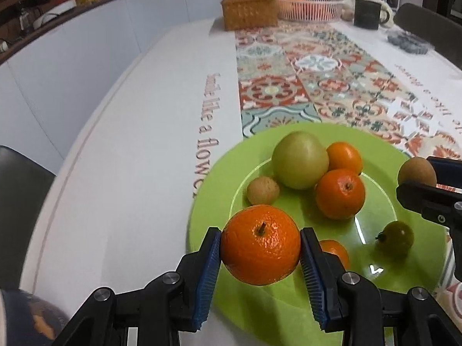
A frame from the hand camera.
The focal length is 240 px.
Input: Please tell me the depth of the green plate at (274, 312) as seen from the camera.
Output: Approximately 0.141 m.
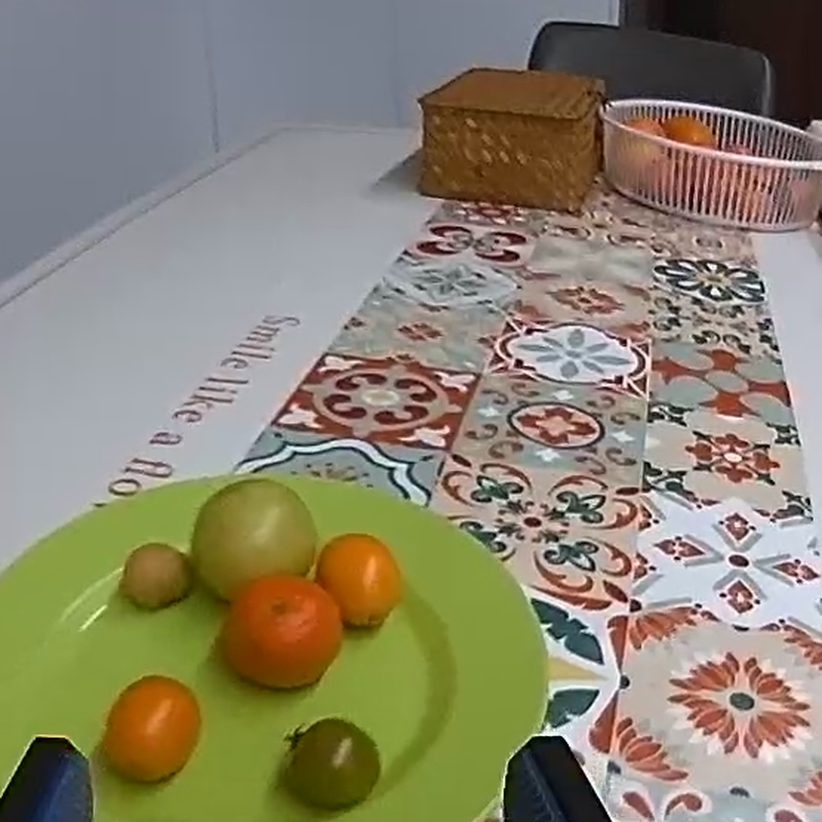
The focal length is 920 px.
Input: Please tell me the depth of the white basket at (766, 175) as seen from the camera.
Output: Approximately 0.725 m.
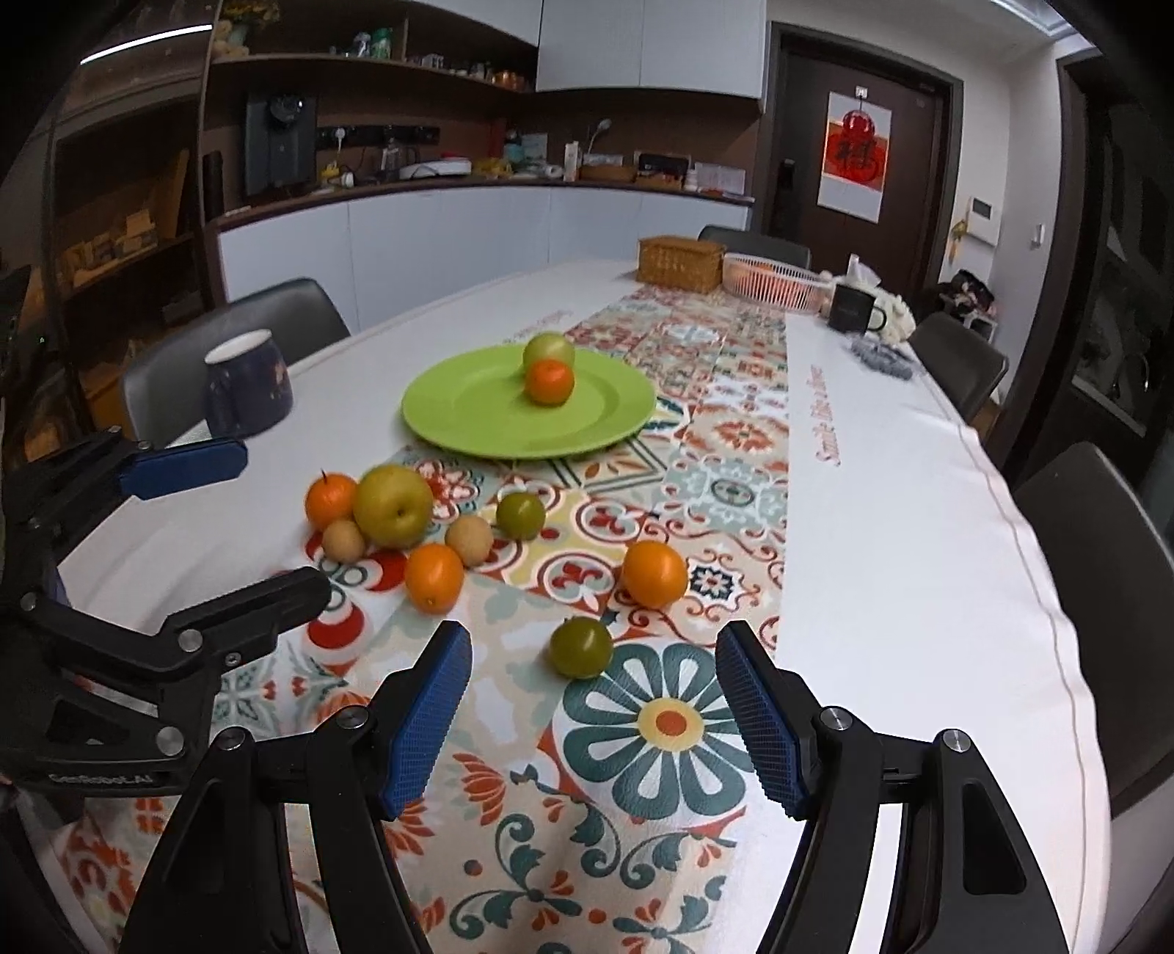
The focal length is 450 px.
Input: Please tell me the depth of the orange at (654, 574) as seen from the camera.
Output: Approximately 0.220 m.
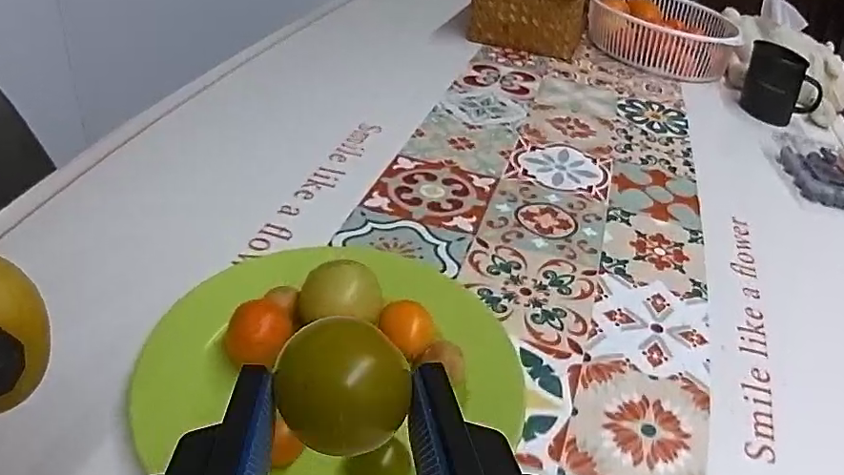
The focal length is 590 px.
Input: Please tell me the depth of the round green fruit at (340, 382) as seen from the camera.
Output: Approximately 0.113 m.
